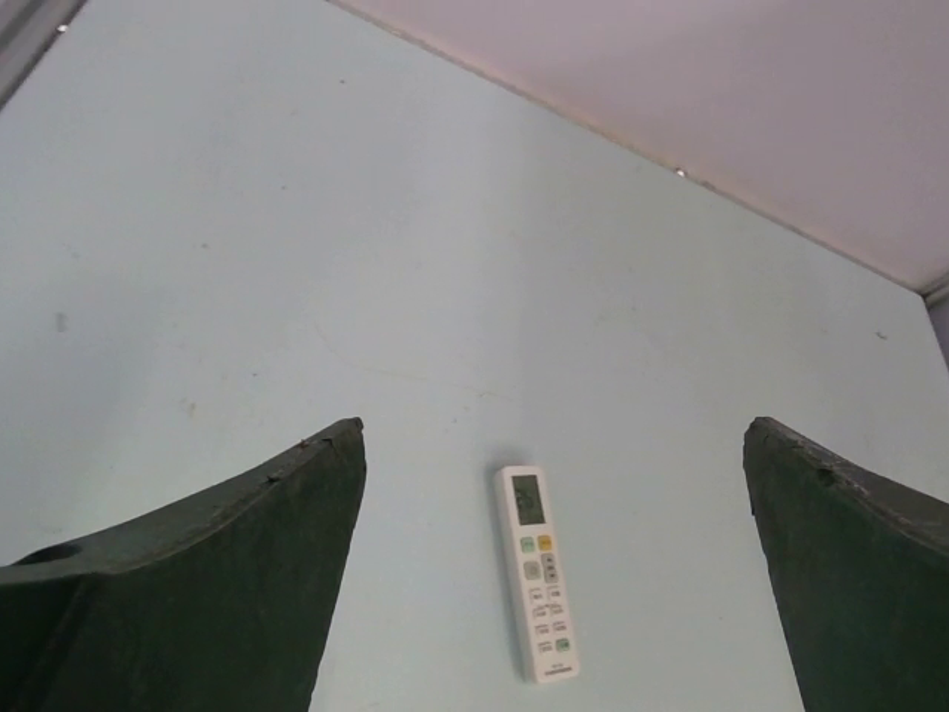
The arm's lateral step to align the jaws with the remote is 0.6 in to the left.
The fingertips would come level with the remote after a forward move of 3.5 in.
